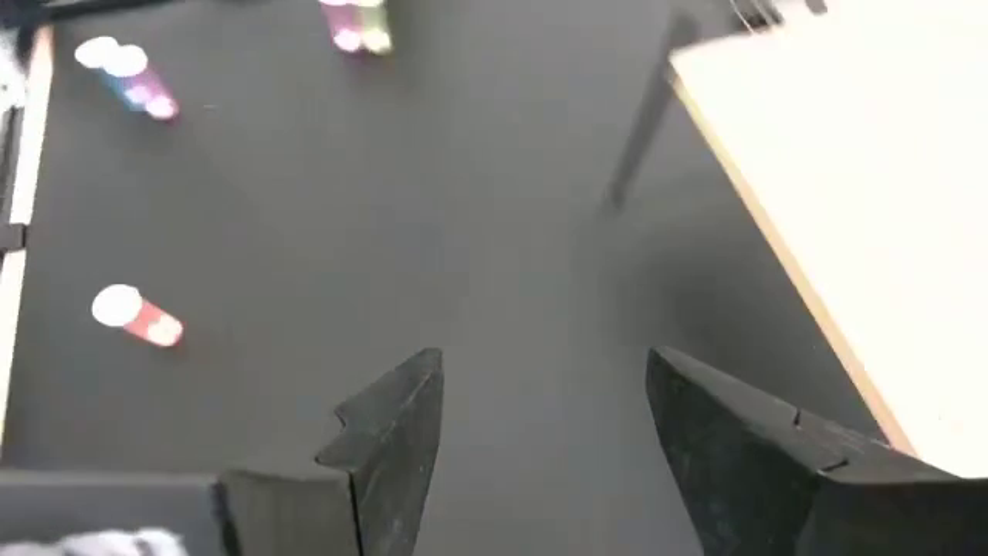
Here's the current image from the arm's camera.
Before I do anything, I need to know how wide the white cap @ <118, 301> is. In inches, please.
1.1 in.
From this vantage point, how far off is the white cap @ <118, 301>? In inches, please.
12.7 in.
